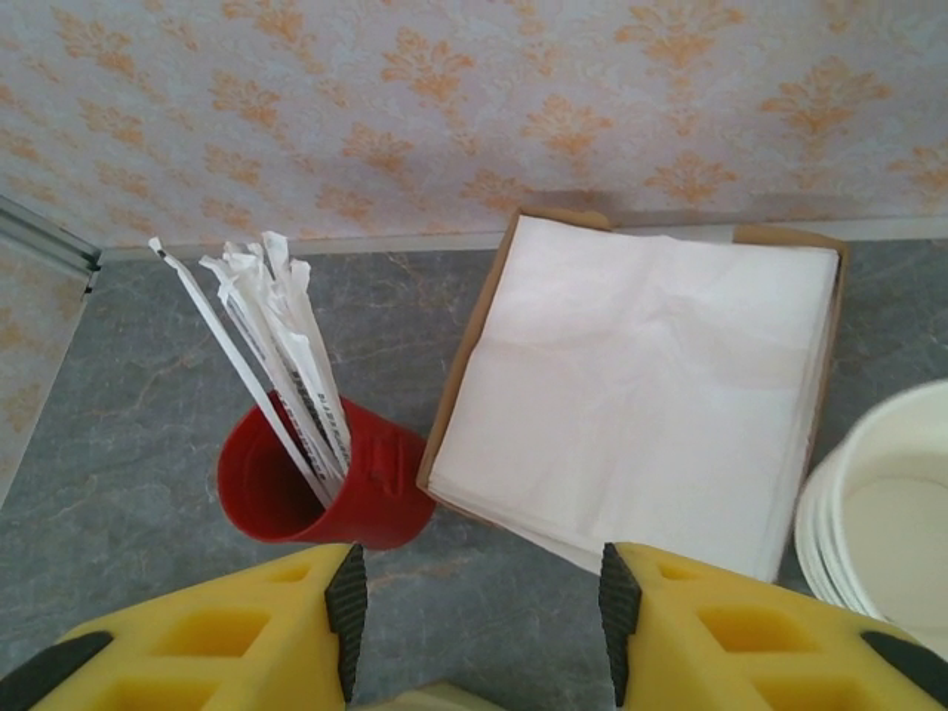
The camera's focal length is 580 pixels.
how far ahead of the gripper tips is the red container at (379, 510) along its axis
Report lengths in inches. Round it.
~8 inches

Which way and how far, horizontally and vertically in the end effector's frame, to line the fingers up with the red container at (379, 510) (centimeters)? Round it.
6 centimeters left; 17 centimeters down

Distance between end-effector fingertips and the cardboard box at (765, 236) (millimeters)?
~322 millimeters

